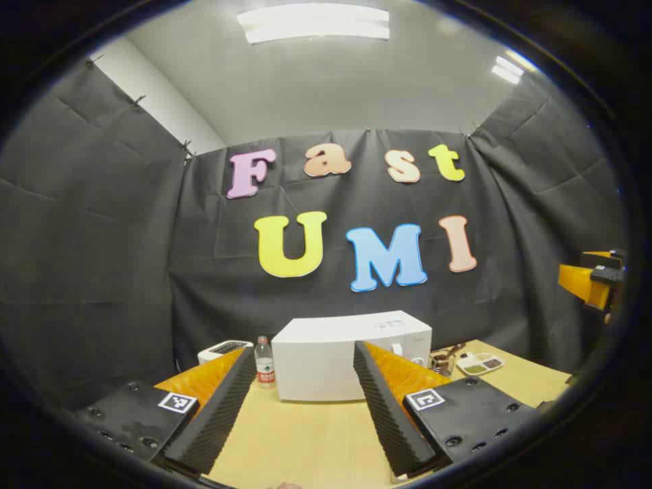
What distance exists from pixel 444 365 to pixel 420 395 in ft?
2.27

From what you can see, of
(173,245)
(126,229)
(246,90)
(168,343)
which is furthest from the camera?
(246,90)

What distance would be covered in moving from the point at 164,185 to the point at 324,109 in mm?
2032

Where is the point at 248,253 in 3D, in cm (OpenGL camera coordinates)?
(-37.4, -5.0, -99.8)

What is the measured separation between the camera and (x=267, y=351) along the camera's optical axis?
25.74 inches

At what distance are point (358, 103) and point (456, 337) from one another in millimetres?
2590

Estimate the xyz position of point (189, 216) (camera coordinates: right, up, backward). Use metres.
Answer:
(-0.768, 0.188, -1.043)

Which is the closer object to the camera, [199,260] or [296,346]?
[296,346]

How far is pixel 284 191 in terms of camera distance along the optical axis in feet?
3.66

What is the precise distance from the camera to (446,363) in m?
0.53

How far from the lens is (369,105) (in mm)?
1980

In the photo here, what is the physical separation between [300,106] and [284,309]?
8.002 feet

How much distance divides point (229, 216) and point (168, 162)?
615mm

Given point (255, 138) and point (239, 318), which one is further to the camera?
point (255, 138)

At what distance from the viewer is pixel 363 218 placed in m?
1.05

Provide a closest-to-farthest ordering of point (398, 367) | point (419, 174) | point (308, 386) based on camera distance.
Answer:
point (398, 367), point (308, 386), point (419, 174)

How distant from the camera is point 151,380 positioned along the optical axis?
0.56 m

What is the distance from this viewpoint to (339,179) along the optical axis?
111.8 cm

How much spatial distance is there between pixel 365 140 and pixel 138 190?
1334mm

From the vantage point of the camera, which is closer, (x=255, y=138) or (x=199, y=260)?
(x=199, y=260)

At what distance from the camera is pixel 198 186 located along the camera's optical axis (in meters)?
1.14

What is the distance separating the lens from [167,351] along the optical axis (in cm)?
73.8

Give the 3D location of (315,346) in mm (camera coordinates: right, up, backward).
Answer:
(-21, -306, -514)
